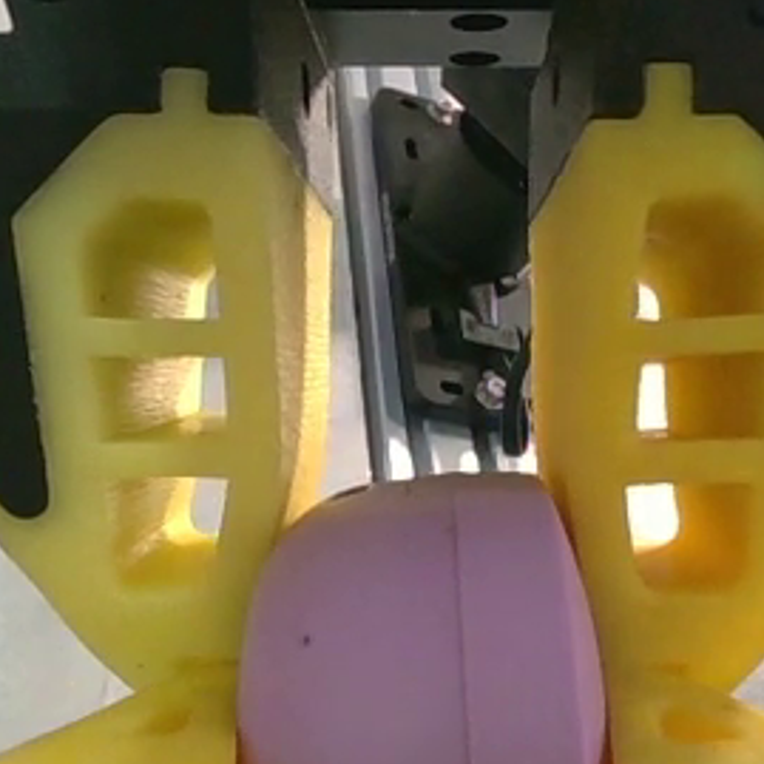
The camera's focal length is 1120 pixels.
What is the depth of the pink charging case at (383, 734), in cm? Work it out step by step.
True size ≈ 2.4 cm
Endpoints: (239, 734), (603, 734)
Apparent size = 603 − 239 = 364 px
Depth = focal length × true size / apparent size = 1120 × 2.4 / 364 = 7.4 cm
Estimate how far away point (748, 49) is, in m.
0.081
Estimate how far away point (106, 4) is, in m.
0.085
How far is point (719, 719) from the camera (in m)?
0.079
